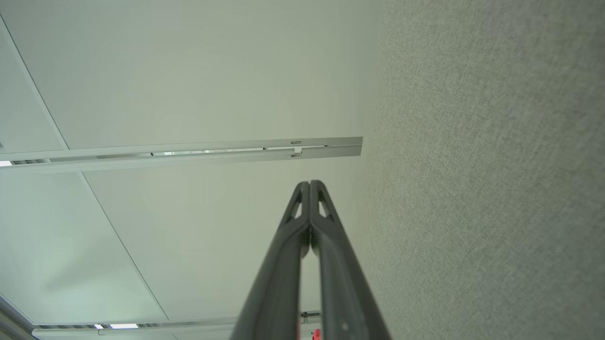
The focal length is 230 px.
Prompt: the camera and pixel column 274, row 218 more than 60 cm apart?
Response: yep

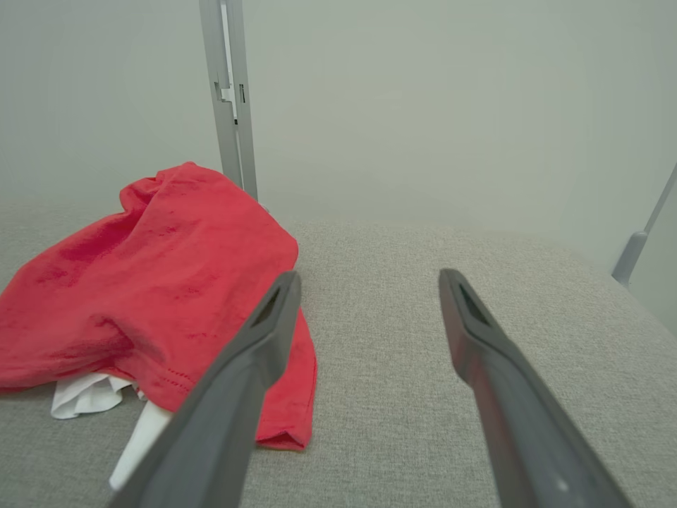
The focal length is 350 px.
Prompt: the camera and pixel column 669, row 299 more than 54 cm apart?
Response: yep

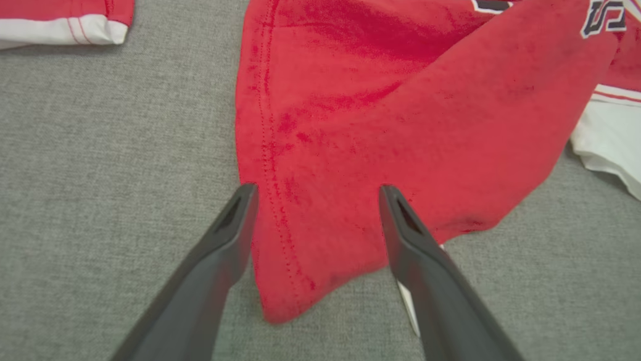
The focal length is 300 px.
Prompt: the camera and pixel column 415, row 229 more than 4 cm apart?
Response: yep

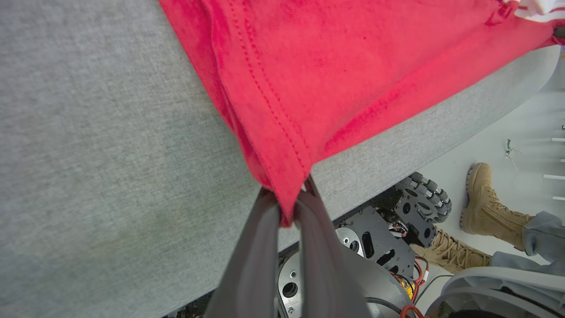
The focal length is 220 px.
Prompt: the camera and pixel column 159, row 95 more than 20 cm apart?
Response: nope

